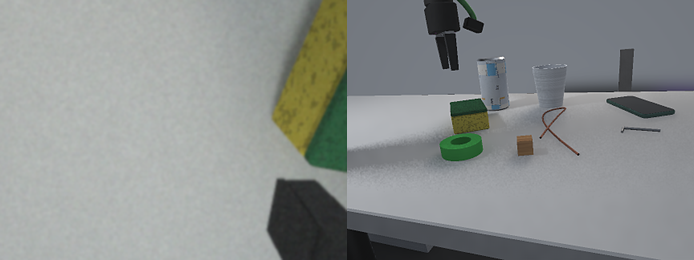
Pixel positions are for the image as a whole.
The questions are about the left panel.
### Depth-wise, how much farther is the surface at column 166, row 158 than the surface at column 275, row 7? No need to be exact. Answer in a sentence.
The surface at column 166, row 158 is more remote from the camera than the surface at column 275, row 7 by 3 cm.

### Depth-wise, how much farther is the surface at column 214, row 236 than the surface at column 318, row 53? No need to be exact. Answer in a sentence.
The surface at column 214, row 236 is more remote from the camera than the surface at column 318, row 53 by 6 cm.

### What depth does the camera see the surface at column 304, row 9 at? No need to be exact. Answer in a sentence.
The range from the camera to the surface at column 304, row 9 is 20 cm.

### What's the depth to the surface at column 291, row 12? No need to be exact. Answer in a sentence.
From the lens, the surface at column 291, row 12 is about 20 cm away.

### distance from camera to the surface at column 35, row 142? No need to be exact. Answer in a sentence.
From the lens, the surface at column 35, row 142 is about 21 cm away.

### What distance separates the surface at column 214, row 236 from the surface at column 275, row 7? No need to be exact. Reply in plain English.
Straight-line distance, the surface at column 214, row 236 to the surface at column 275, row 7: 13 cm.

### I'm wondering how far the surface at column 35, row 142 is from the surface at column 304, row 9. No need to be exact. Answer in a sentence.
The distance separating the surface at column 304, row 9 and the surface at column 35, row 142 is roughly 14 cm.

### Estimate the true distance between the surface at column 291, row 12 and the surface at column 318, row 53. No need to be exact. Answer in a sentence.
In the real scene, the surface at column 291, row 12 and the surface at column 318, row 53 are separated by 2 cm, point to point.

